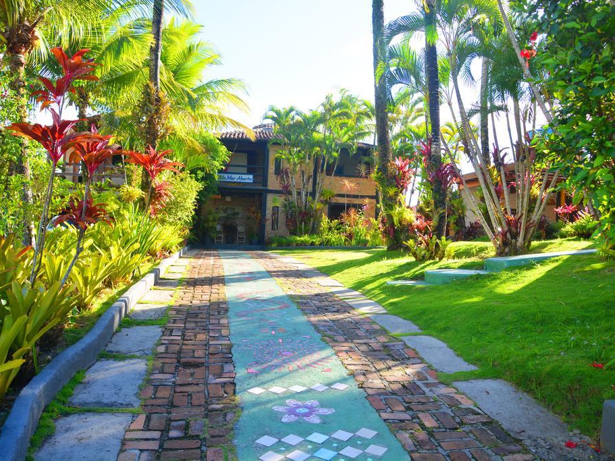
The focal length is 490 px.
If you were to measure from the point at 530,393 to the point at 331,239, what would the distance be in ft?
57.9

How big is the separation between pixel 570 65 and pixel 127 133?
14.1 m

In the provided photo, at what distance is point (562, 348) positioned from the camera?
12.9ft

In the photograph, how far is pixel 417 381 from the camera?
380 centimetres

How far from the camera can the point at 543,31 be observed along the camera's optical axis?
324 centimetres

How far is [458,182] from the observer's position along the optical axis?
40.1 feet

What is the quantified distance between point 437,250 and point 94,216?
25.9ft

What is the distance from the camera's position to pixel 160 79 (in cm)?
1400

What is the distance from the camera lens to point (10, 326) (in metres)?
3.01

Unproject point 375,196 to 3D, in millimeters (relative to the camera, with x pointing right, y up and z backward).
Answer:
(3787, 1933, -27461)

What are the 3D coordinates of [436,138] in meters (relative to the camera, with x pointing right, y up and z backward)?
(3.01, 2.15, -11.43)

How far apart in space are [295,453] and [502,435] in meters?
1.26

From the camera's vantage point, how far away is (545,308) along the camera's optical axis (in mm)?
5042

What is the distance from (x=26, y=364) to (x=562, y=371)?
147 inches

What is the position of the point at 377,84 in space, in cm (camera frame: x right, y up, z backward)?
(194, 402, -1350)

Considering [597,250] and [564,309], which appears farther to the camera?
[597,250]

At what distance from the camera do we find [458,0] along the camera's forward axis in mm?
9549

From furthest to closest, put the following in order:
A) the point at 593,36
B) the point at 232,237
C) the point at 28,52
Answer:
the point at 232,237 > the point at 28,52 > the point at 593,36

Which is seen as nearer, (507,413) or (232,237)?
(507,413)

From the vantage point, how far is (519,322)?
4808 mm

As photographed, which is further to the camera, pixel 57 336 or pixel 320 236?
pixel 320 236

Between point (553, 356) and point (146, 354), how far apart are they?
11.0 feet

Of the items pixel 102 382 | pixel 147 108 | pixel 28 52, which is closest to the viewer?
pixel 102 382
